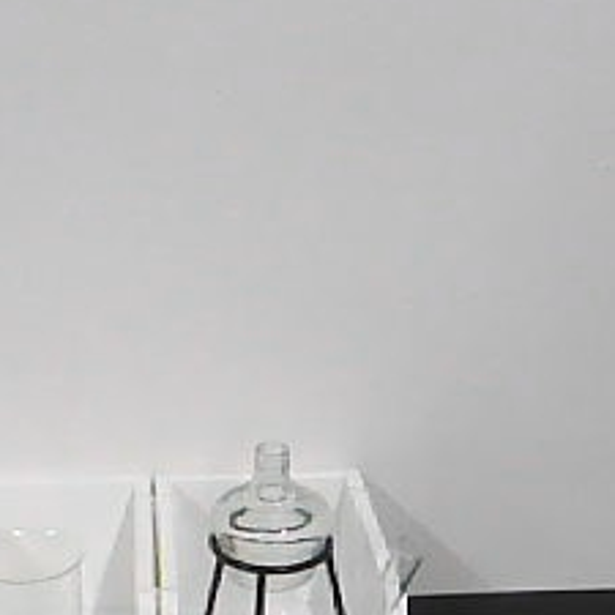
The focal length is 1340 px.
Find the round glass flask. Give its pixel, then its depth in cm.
(266, 534), 87.3 cm
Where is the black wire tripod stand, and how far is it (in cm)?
(261, 572), 86.6 cm
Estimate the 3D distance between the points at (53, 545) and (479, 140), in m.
0.42
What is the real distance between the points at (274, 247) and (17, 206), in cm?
17.9
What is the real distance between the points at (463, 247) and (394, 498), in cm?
19.8
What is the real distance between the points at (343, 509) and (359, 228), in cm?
20.7
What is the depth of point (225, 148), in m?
0.91
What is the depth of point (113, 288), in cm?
94.6
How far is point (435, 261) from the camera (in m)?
0.95
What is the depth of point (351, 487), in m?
1.00
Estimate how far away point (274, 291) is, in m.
0.95
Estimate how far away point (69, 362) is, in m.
0.96
